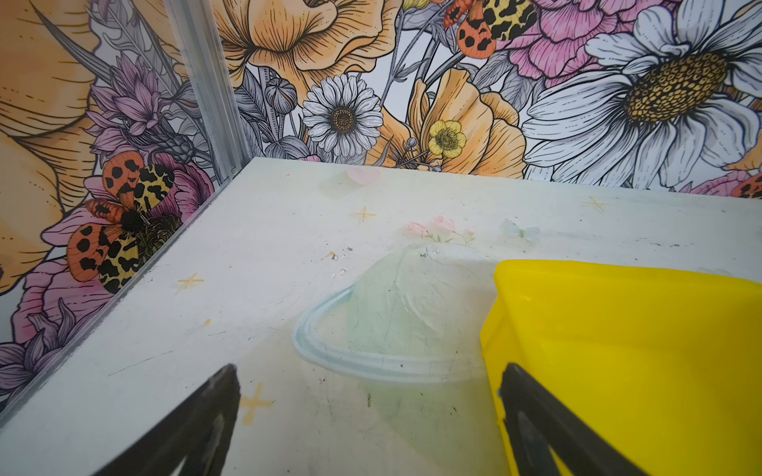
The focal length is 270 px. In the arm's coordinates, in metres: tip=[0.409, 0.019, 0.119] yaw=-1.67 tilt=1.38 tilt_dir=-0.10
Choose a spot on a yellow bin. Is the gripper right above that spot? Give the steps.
Yellow bin: pixel (639, 342)
Where the gripper would land: (365, 472)
Error right in the picture ≈ 0.213 m
Error up in the picture ≈ 0.068 m
Picture right, in the arm's axes = (cos(yaw), sin(yaw)) = (cos(-1.67), sin(-1.67)) = (-0.099, -0.995)
Picture up, in the arm's axes = (-sin(yaw), cos(yaw)) = (0.995, -0.099)
Move = error right * picture right + error up * picture up = 0.213 * (-0.099, -0.995) + 0.068 * (0.995, -0.099) = (0.047, -0.219) m
New position = tip + move = (0.409, 0.019) + (0.047, -0.219) = (0.456, -0.200) m
Distance to move = sqrt(0.047^2 + (-0.219)^2) = 0.224 m
Lined up (within 0.02 m)? 0.224 >= 0.02, so no
